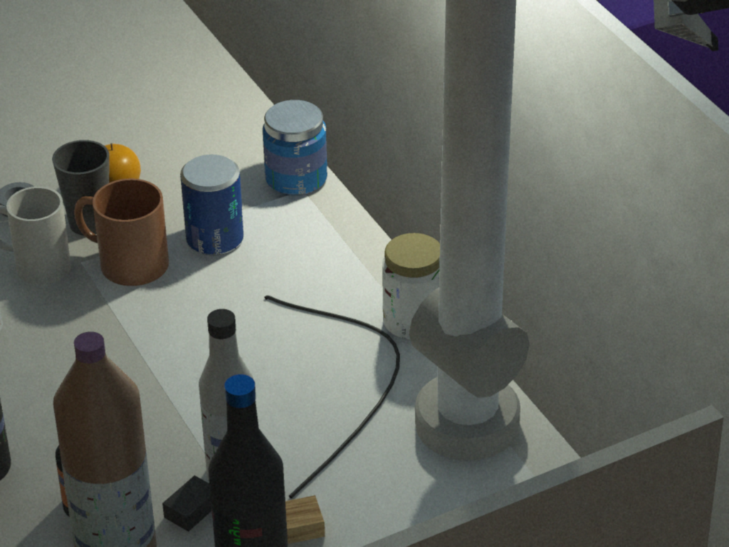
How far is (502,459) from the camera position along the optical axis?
2.439 meters

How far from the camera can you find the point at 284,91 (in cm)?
361.2

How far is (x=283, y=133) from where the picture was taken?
2.755 m

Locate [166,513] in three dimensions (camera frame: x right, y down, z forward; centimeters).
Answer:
(-21.8, 26.4, 237.1)

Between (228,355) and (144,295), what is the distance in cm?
39.8

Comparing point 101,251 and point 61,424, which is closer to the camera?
point 61,424

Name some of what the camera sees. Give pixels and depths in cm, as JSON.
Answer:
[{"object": "block", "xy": [304, 519], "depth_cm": 234.0}]

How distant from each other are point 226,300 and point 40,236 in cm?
24.1

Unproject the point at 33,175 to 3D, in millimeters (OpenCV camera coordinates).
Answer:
(-439, -130, 2862)

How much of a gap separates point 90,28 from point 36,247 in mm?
578

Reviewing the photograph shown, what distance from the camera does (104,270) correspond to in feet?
8.828

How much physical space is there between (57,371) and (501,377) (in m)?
0.548

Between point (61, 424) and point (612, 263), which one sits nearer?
point (61, 424)

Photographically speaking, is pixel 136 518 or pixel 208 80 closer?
pixel 136 518

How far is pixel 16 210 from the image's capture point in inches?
105.34

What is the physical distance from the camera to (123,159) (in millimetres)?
2788

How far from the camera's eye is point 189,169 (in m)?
2.683

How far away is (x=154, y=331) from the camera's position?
2.617m
